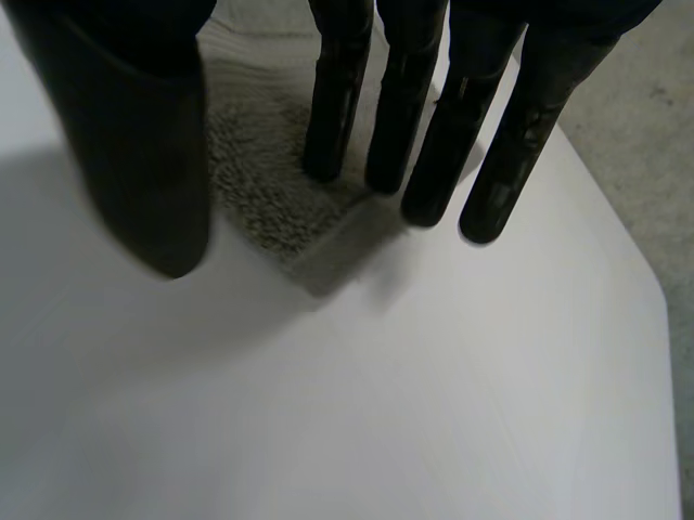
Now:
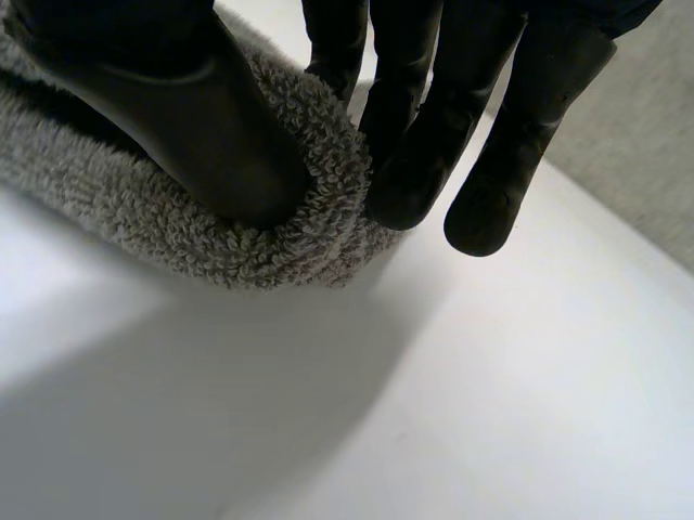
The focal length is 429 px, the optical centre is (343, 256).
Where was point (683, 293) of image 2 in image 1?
[583, 200]
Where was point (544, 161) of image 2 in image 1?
hidden
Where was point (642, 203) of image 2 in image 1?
[583, 113]
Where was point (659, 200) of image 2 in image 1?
[599, 114]
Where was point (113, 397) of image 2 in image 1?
out of view
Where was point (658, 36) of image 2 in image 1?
out of view
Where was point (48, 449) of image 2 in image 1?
out of view
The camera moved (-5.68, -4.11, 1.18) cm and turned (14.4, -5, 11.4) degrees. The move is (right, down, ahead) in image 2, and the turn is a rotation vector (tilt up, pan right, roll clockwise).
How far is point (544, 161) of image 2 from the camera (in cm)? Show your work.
In image 1: hidden, so can't triangulate
Depth by eye ≈ 58.5 cm
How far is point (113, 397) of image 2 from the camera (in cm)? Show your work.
In image 1: out of view, so can't triangulate
Depth by eye ≈ 11.5 cm
